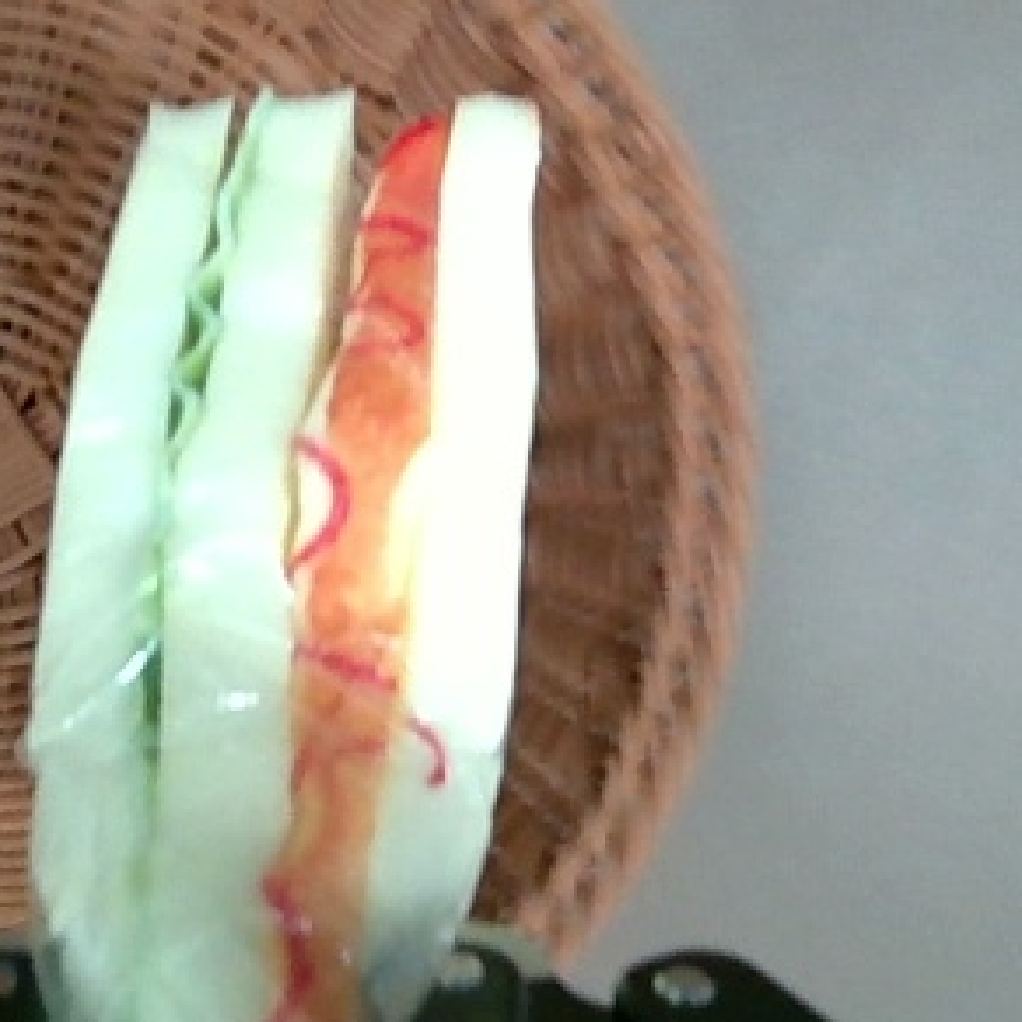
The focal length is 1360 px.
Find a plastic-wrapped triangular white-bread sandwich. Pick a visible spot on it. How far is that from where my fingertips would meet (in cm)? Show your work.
Where the fingertips would meet: pixel (325, 855), depth ≈ 16.3 cm
Plastic-wrapped triangular white-bread sandwich: pixel (288, 526), depth ≈ 13.5 cm
Ahead = object depth - fingertip depth = 13.5 - 16.3 = -2.8 cm
Right of the fingertips ≈ -0.1 cm
Down from the fingertips ≈ -4.2 cm
Distance = √(ahead² + right² + down²) = √((-2.8)² + (-0.1)² + (-4.2)²) = 5.0 cm
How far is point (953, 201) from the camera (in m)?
0.293
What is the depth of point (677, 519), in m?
0.244
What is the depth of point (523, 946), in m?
0.123
